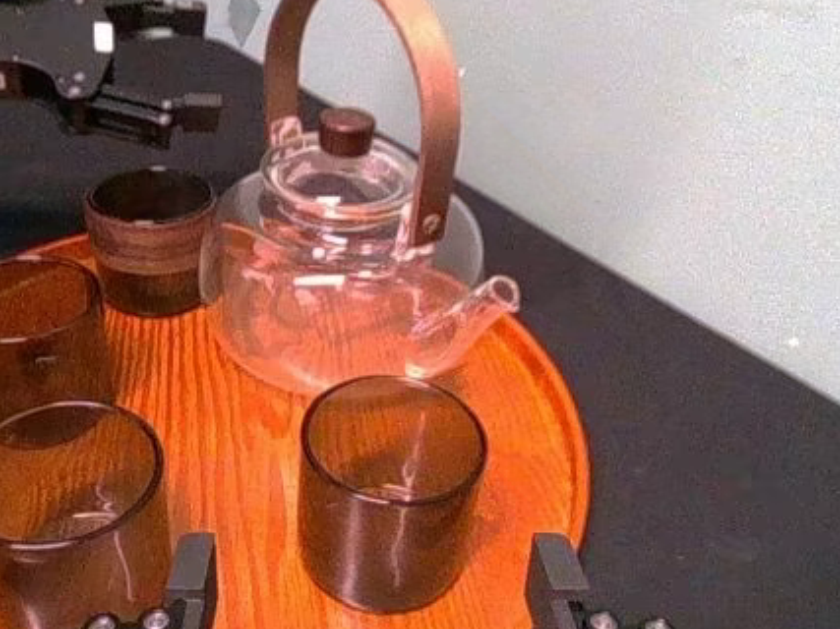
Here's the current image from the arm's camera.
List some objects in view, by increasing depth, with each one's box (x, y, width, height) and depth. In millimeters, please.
brown glass cup: [297, 377, 191, 236], 321 mm
brown glass cup: [85, 167, 131, 149], 387 mm

